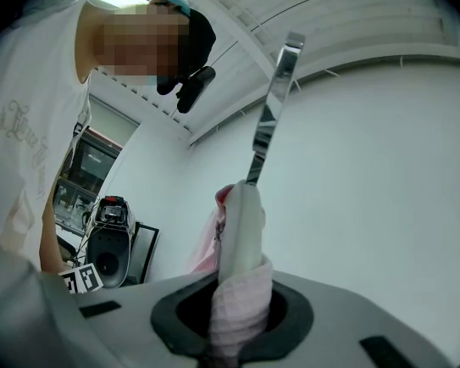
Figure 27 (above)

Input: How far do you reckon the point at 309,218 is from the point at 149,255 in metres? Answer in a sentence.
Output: Measured in 3D, the distance from the point at 309,218 to the point at 149,255 is 1.94 meters.
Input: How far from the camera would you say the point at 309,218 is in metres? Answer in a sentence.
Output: Measured from the camera, the point at 309,218 is 0.50 meters away.
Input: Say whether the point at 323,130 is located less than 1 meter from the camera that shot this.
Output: Yes
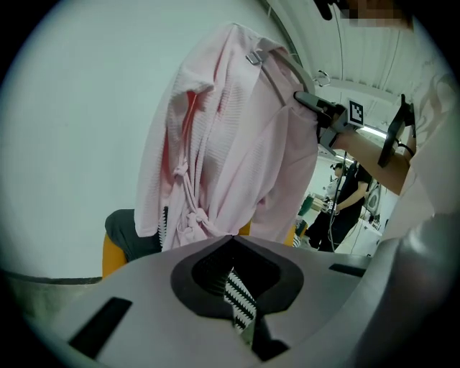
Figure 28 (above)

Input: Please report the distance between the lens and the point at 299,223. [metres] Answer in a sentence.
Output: The z-distance from the camera to the point at 299,223 is 1.23 meters.
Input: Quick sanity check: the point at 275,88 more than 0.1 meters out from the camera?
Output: Yes
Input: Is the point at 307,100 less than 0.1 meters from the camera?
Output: No
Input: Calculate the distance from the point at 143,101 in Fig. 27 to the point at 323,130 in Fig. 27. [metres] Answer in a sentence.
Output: The segment joining the point at 143,101 in Fig. 27 and the point at 323,130 in Fig. 27 has a length of 2.45 meters.
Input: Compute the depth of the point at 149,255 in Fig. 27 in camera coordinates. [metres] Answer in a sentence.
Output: The point at 149,255 in Fig. 27 lies at roughly 1.45 meters from the camera.
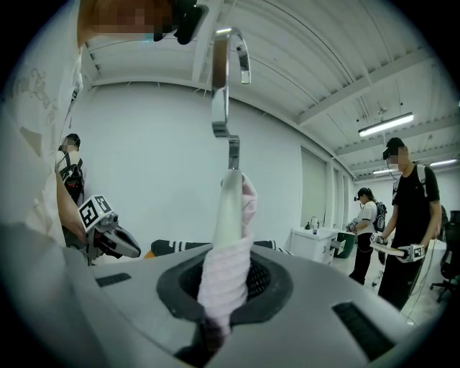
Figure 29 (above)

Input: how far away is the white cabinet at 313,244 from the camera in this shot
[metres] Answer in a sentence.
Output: The camera is separated from the white cabinet at 313,244 by 1.31 meters.
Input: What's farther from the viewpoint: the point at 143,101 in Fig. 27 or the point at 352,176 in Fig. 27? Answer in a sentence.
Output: Comparing the point at 143,101 in Fig. 27 with the point at 352,176 in Fig. 27, the object at greater depth is the point at 143,101 in Fig. 27.
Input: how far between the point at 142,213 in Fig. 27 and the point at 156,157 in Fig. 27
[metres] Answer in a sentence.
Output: The point at 142,213 in Fig. 27 and the point at 156,157 in Fig. 27 sit about 0.87 meters from each other.
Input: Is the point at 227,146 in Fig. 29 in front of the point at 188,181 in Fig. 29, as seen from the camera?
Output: No
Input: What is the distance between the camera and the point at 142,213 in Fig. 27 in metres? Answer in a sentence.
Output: The z-distance from the camera to the point at 142,213 in Fig. 27 is 1.64 meters.
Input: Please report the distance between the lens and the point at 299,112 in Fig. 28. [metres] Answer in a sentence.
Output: The point at 299,112 in Fig. 28 lies at roughly 0.21 meters from the camera.
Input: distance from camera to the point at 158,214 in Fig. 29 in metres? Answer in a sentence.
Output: The point at 158,214 in Fig. 29 has a depth from the camera of 1.06 meters.
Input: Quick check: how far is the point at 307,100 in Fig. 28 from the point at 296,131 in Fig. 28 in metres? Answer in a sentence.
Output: The vector from the point at 307,100 in Fig. 28 to the point at 296,131 in Fig. 28 has a length of 0.08 meters.
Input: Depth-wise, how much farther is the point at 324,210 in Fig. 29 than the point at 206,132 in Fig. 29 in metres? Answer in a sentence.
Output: Compared with the point at 206,132 in Fig. 29, the point at 324,210 in Fig. 29 is farther from the lens by 1.14 meters.
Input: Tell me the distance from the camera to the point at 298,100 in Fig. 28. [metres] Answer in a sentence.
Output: The point at 298,100 in Fig. 28 sits 0.20 meters from the camera.
